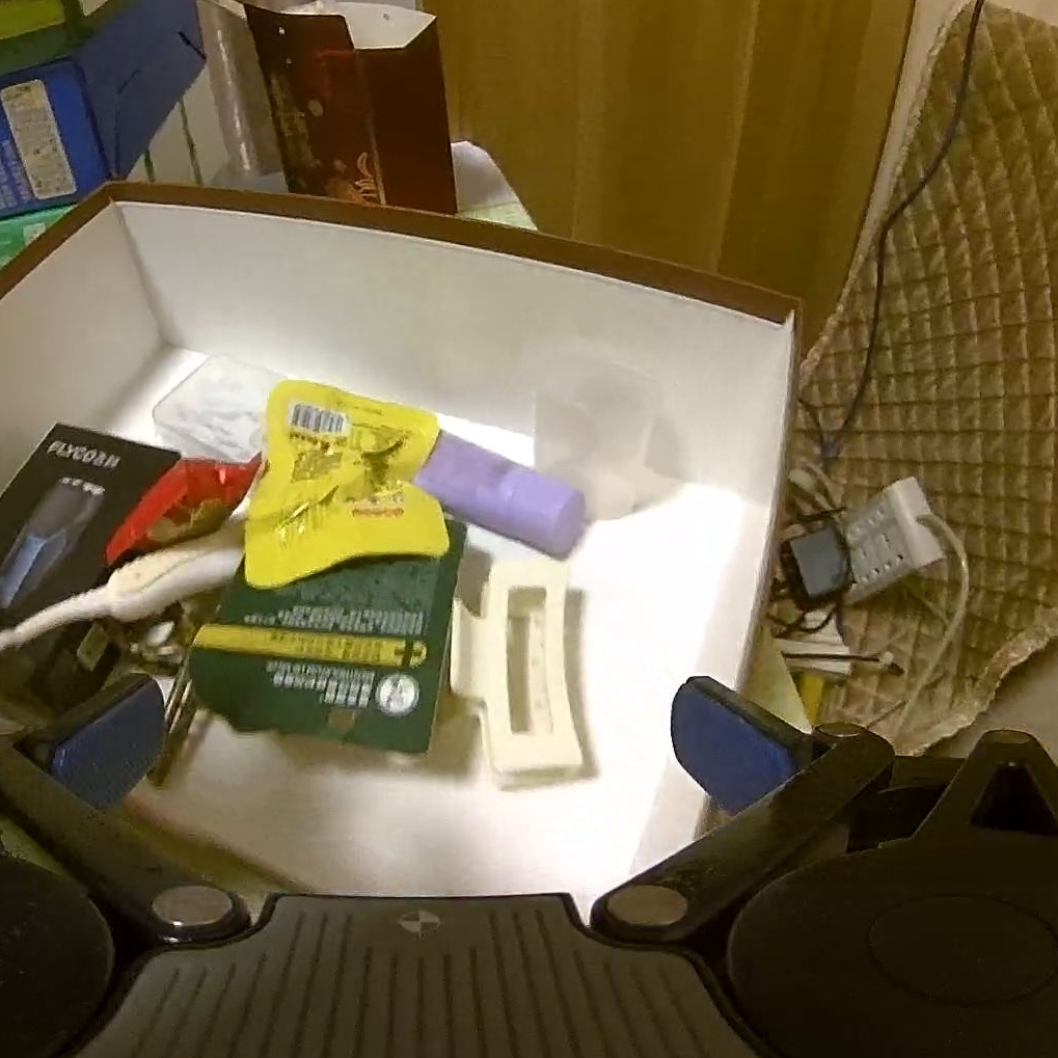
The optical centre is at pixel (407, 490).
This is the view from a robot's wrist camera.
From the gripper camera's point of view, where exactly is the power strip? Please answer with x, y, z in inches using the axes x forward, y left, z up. (23.4, -16.0, -1.7)
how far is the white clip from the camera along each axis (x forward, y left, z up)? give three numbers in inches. (10.8, -1.6, -2.8)
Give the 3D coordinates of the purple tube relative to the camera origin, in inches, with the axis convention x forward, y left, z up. (13.1, -1.5, 0.0)
